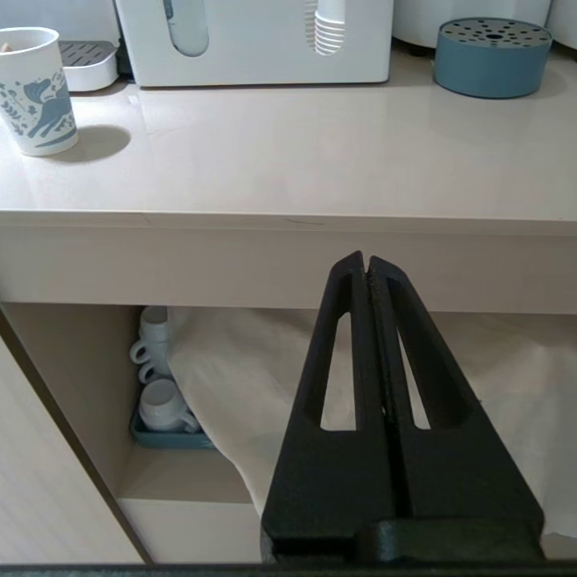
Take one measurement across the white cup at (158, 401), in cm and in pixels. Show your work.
Real size ≈ 8.1 cm
Endpoints: (148, 384), (176, 431)
Apparent size = sqrt((176 - 148)^2 + (431 - 384)^2) = 55 px
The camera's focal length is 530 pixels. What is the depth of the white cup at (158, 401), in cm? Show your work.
Depth = focal length * real size / apparent size = 530 * 8.1 / 55 = 78.1 cm
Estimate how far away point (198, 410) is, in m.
0.707
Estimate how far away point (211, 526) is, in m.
0.777
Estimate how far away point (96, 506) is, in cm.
71.3
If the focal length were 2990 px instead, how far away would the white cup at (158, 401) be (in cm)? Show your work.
Depth = focal length * real size / apparent size = 2990 * 8.1 / 55 = 440.3 cm
